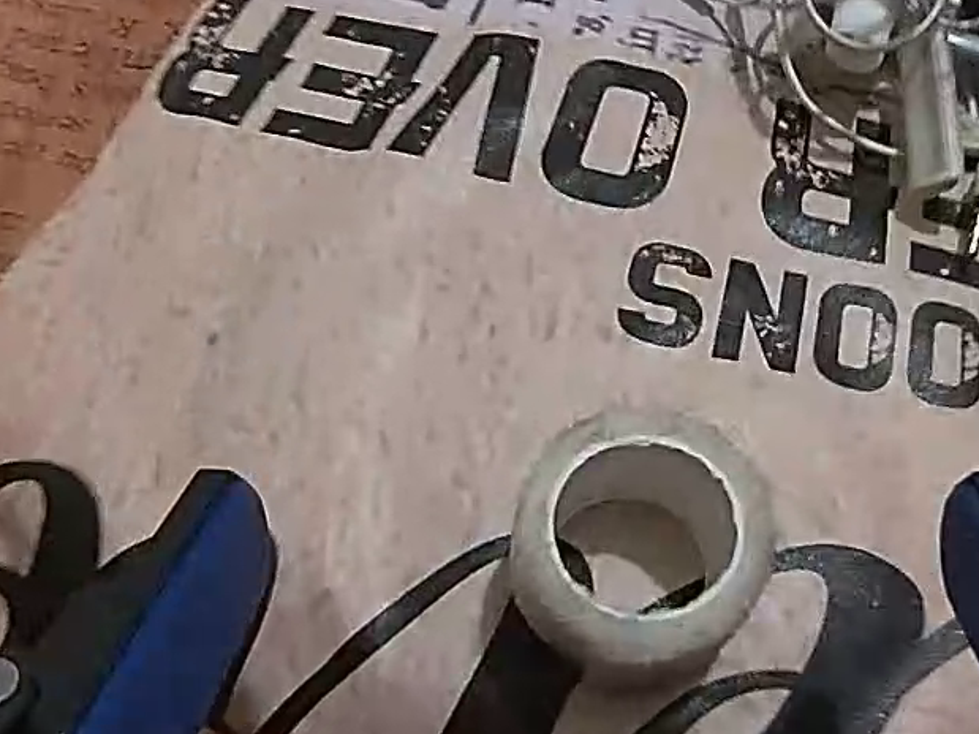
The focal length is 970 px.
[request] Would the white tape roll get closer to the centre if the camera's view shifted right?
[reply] yes
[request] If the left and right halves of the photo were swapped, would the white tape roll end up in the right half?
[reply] no
